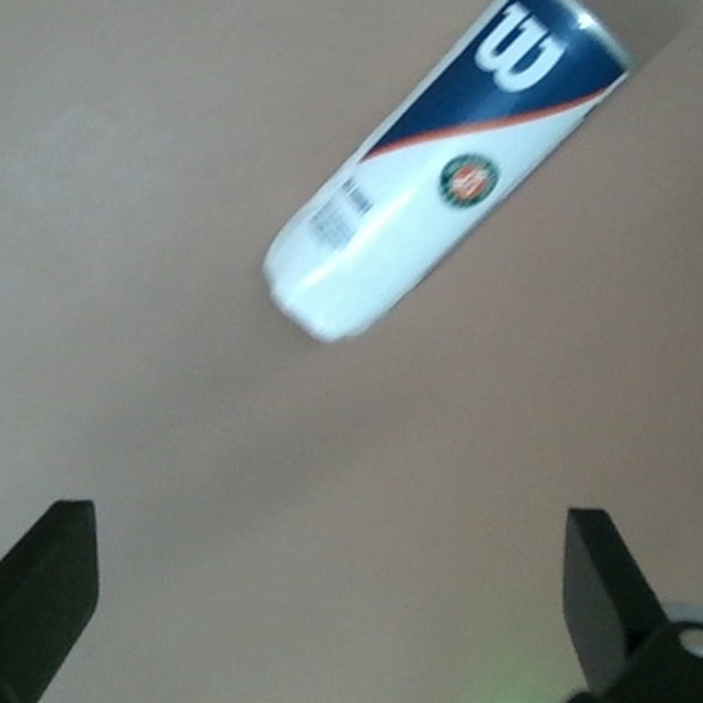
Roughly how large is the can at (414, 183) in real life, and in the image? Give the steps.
Real size ~ 21.1 cm
Opposite edges: (285, 312), (587, 11)
Size in pixels = sqrt((587 - 285)**2 + (312 - 11)**2) = 426 px
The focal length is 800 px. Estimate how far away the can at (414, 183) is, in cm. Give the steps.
Distance = focal length * real size / size in pixels = 800 * 21.1 / 426 = 39.6 cm
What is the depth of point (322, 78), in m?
0.45
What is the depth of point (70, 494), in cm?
55.7
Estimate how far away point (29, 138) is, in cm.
47.2
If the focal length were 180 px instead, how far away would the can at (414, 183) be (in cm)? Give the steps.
Distance = focal length * real size / size in pixels = 180 * 21.1 / 426 = 8.9 cm
